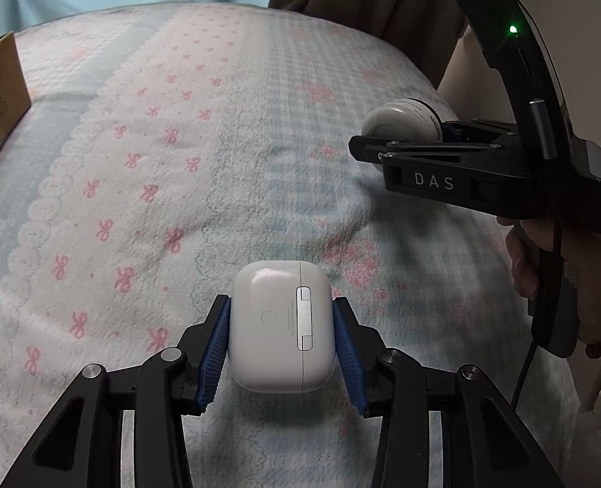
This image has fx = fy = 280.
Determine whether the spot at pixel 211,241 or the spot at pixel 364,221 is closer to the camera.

the spot at pixel 211,241

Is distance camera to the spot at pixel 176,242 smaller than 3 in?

no

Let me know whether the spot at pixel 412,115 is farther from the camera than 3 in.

yes

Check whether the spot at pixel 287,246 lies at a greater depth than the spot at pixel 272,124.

no

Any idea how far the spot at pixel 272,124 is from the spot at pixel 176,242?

5.1 in

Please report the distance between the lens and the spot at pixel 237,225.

6.2 in

